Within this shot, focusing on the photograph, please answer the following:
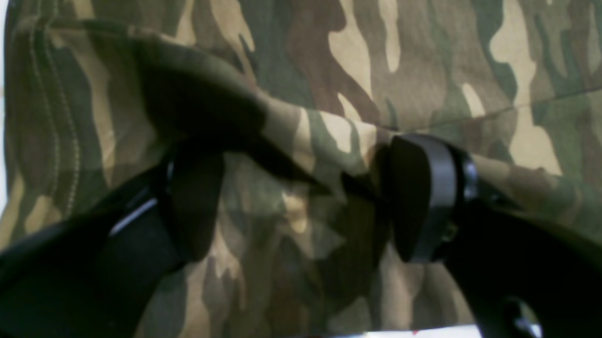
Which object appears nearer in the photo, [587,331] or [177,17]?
[587,331]

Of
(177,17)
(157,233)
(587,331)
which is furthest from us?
(177,17)

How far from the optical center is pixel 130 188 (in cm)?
7.5

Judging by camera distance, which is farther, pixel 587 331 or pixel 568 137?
pixel 568 137

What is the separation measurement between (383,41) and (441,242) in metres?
0.086

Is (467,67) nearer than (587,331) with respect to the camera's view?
No

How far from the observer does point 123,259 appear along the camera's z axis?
6.8 cm

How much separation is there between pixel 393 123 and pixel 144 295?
0.101 meters

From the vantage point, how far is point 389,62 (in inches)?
4.87

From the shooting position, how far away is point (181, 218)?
0.080 meters

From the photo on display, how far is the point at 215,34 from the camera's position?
0.394ft

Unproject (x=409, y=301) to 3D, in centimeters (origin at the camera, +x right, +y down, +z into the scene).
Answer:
(3.7, 4.5, 9.9)

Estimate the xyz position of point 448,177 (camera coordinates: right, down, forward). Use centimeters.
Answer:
(3.6, 0.2, 7.1)

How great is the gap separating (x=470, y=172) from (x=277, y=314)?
74mm

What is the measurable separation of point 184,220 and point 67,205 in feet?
0.142

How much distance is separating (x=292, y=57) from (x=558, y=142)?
0.117m

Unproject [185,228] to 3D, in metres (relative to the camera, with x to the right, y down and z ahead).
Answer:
(-0.031, 0.016, 0.082)

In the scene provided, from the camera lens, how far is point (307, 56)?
0.123 metres

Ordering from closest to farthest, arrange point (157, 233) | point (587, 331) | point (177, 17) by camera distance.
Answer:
point (587, 331), point (157, 233), point (177, 17)

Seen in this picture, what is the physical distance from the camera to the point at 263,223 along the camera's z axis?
101 millimetres

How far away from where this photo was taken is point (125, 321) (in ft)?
0.231

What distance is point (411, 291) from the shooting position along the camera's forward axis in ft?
0.326
